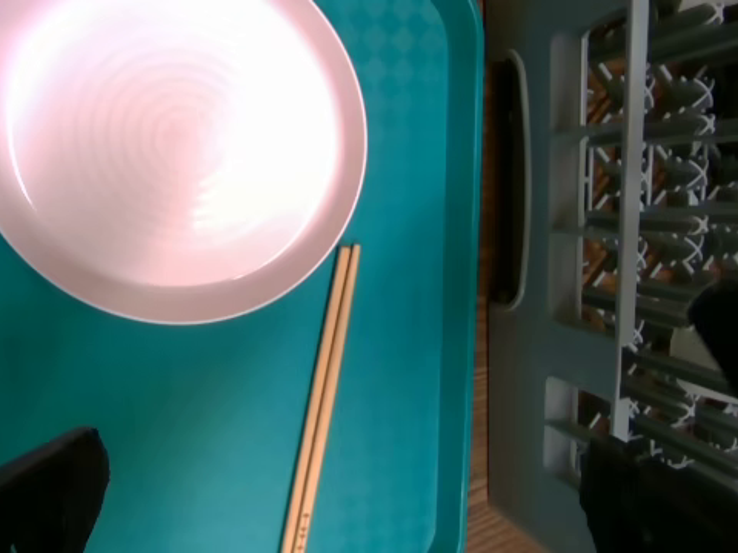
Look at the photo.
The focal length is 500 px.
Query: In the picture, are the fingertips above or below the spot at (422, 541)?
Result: above
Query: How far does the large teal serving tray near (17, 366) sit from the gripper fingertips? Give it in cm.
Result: 22.6
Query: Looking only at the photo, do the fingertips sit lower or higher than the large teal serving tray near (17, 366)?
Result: lower
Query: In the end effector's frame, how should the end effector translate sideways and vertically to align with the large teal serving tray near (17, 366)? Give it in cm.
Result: left 16.5; down 7.8
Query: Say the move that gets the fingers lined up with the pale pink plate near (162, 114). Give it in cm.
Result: left 9.2; up 3.6
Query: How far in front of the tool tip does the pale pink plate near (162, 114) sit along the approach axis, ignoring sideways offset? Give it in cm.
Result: 19.0
